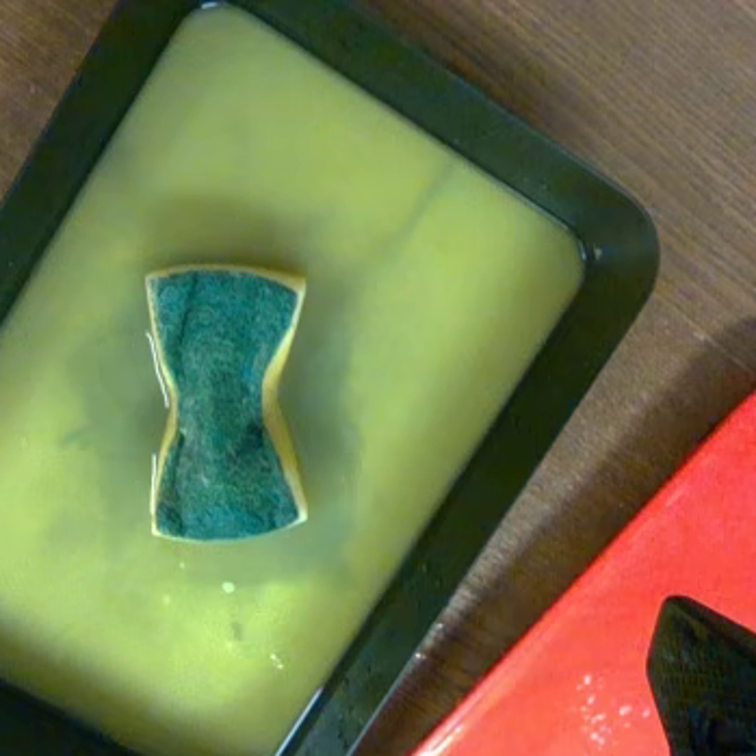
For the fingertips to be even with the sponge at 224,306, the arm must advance 14.8 centimetres.
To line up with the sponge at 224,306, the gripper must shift left.
